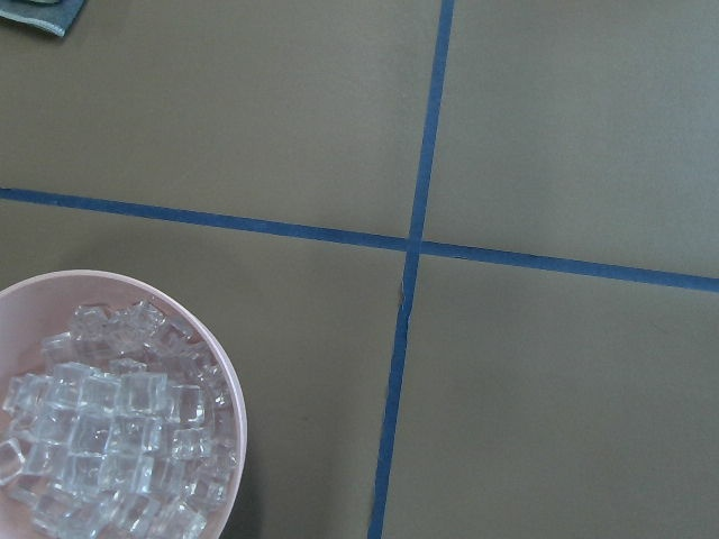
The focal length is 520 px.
Taking depth into account, the pink bowl at x=36, y=305 and the ice at x=140, y=395 are 88 mm apart.
The distance from the camera to the pink bowl at x=36, y=305 comes out to 334 mm.
The real width of the ice at x=140, y=395 is roughly 28 mm.
